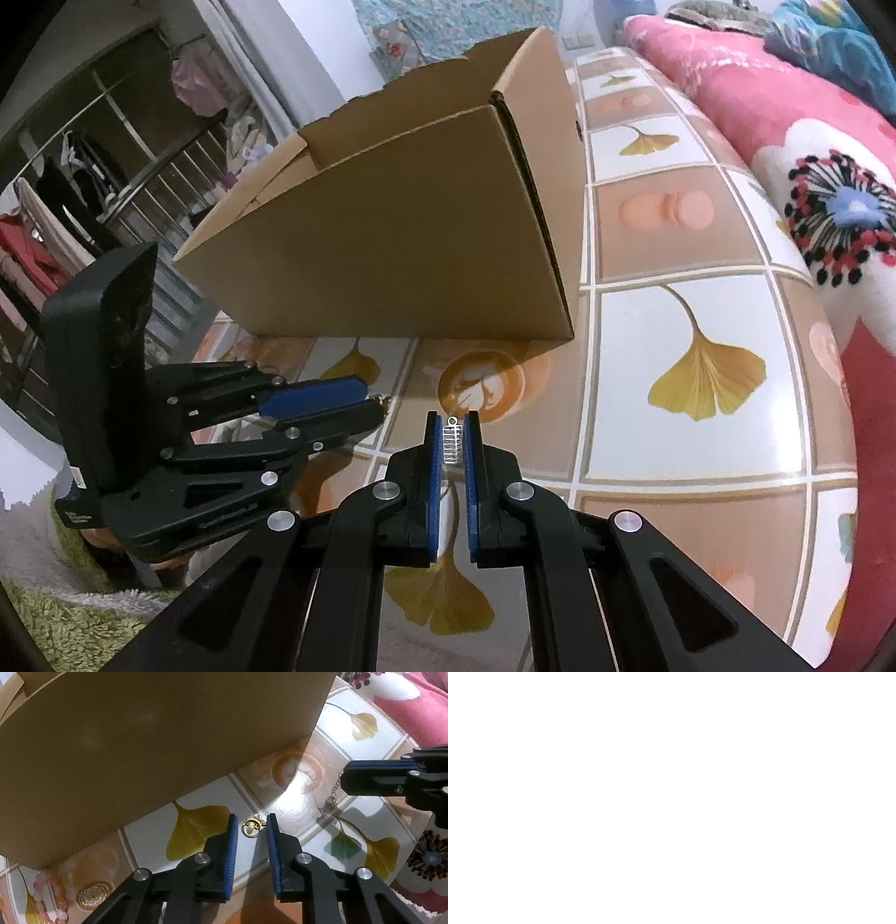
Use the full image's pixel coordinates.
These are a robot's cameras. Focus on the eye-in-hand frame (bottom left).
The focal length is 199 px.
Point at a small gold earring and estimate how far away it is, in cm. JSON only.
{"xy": [254, 826], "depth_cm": 13.1}
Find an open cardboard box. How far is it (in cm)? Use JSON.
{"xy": [159, 711], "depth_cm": 7.2}
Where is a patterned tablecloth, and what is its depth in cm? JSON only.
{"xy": [362, 724], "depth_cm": 19.1}
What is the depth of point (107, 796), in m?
0.089
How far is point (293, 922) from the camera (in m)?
0.096
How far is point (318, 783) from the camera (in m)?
0.153
